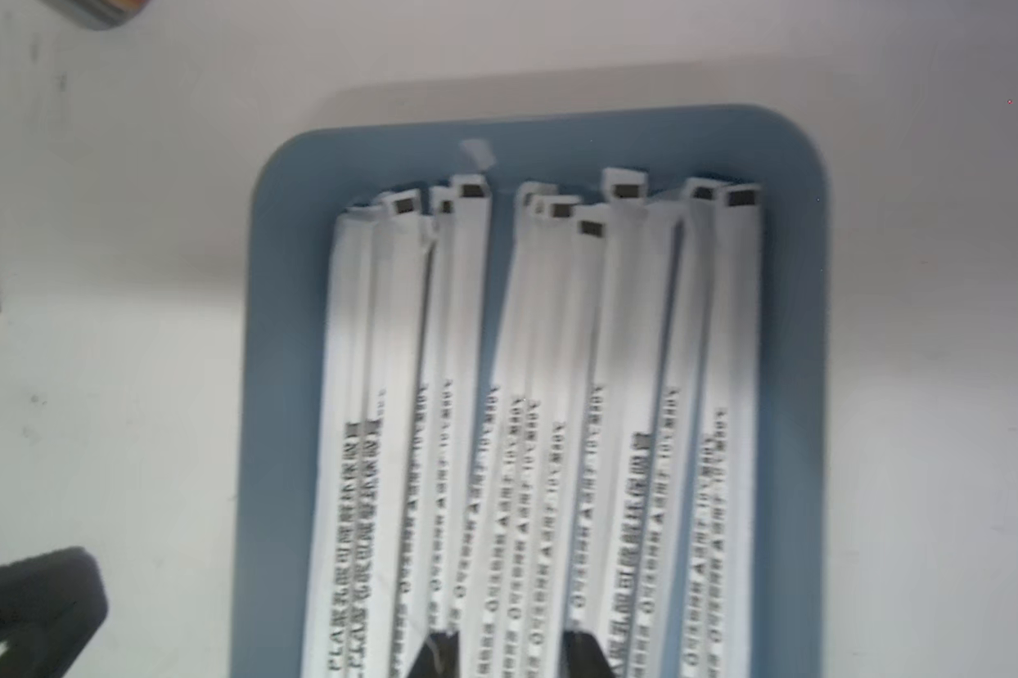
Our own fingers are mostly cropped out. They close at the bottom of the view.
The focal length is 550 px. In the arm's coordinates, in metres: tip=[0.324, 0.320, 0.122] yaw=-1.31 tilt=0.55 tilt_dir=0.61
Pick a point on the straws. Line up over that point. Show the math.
Straws: pixel (539, 456)
Where the gripper would land: (554, 516)
Error right in the picture ≈ -0.005 m
Error up in the picture ≈ 0.019 m
Picture right, in the arm's axes = (cos(yaw), sin(yaw)) = (cos(-1.31), sin(-1.31)) = (0.258, -0.966)
Picture up, in the arm's axes = (-sin(yaw), cos(yaw)) = (0.966, 0.258)
Move = error right * picture right + error up * picture up = -0.005 * (0.258, -0.966) + 0.019 * (0.966, 0.258) = (0.017, 0.010) m
Target = tip + move = (0.324, 0.320) + (0.017, 0.010) = (0.341, 0.330) m
Distance to move = sqrt(0.017^2 + 0.010^2) = 0.01972 m
Already lined up (within 0.02 m)? 0.01972 < 0.02, so yes
